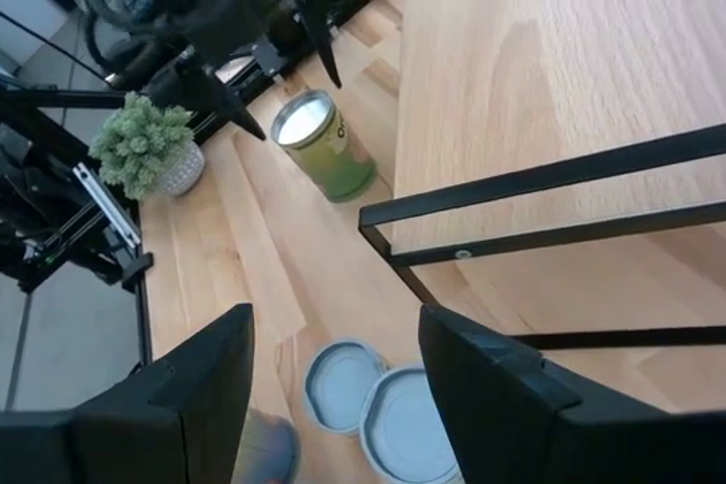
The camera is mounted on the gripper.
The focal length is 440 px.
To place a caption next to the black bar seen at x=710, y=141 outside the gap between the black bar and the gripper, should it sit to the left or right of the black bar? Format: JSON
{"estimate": "right"}
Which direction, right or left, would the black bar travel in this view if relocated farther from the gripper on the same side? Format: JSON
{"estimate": "right"}
